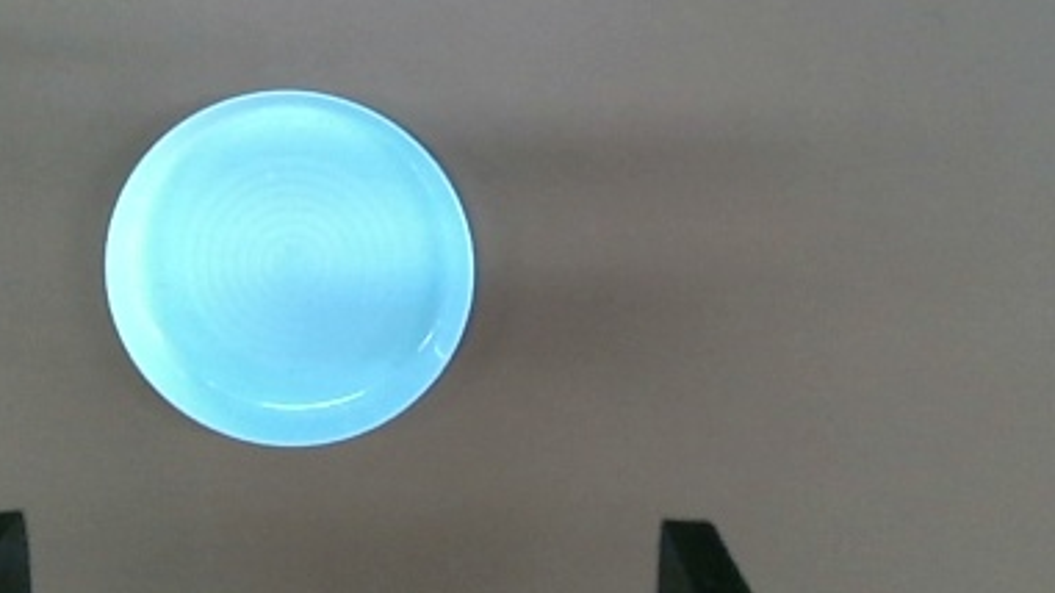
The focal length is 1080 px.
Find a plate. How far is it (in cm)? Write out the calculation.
Location: (292, 242)
Edges: (106, 268), (472, 268)
Size in pixels = 472 - 106 = 366 px
True size: about 18.6 cm
Depth = focal length * true size / size in pixels = 1080 * 18.6 / 366 = 54.9 cm
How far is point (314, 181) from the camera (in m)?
0.551
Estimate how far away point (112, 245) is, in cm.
54.2
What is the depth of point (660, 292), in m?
0.564
